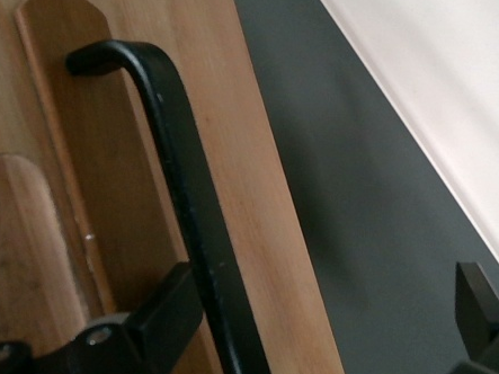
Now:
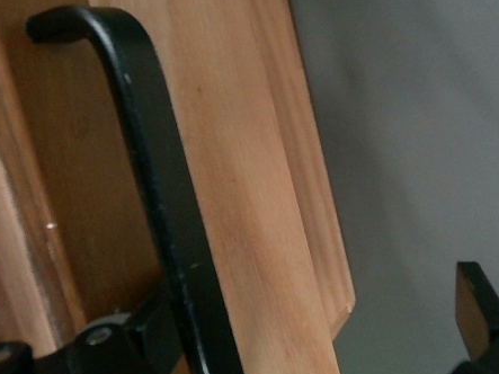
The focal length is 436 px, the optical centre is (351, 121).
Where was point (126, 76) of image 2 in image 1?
on the gripper
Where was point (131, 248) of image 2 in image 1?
moved
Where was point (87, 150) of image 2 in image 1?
moved
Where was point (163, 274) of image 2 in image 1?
on the gripper
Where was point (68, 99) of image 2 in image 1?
moved
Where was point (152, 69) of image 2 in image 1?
on the gripper
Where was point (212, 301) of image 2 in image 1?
on the gripper
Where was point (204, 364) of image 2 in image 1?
on the gripper
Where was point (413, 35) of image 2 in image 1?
hidden
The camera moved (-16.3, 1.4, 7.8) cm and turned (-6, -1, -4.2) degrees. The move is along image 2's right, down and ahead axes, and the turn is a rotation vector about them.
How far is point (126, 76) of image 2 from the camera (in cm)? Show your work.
Match in image 1: it moves with the camera, so can't triangulate
Estimated depth ~ 10.1 cm
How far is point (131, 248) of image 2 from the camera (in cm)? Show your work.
Match in image 1: it moved, so can't triangulate
Estimated depth ~ 13.6 cm
